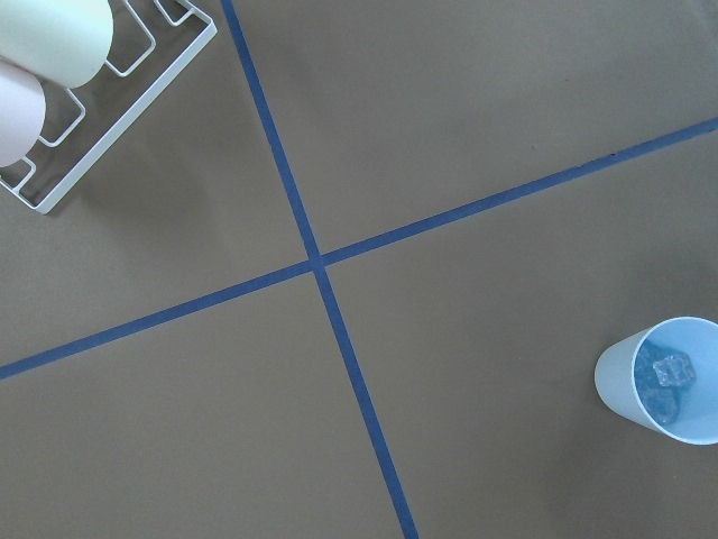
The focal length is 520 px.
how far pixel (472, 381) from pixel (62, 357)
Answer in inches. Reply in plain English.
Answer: The straight-line distance between pixel (472, 381) and pixel (62, 357) is 12.9 inches.
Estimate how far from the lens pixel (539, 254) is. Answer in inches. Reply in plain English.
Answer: The camera is separated from pixel (539, 254) by 16.7 inches.
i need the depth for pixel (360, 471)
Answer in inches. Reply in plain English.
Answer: Relative to the camera, pixel (360, 471) sits at a depth of 15.5 inches.
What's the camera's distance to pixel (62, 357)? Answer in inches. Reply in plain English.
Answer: The z-distance from the camera to pixel (62, 357) is 16.5 inches.
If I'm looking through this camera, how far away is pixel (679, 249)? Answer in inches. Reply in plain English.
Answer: The z-distance from the camera to pixel (679, 249) is 16.6 inches.
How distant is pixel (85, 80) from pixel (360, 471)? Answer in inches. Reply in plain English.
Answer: Pixel (85, 80) lies at a distance from pixel (360, 471) of about 13.9 inches.
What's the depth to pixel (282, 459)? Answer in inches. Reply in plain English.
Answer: Pixel (282, 459) is at a depth of 15.7 inches.
